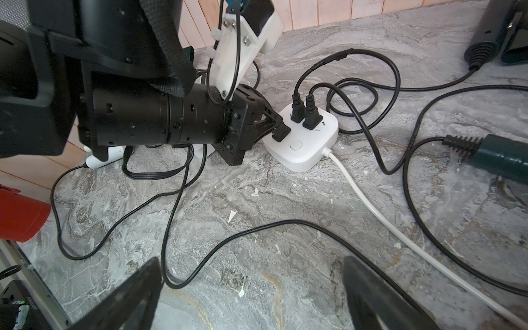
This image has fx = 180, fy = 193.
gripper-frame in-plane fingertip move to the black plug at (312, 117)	Right 3.3 in, up 0.9 in.
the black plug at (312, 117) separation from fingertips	8.7 in.
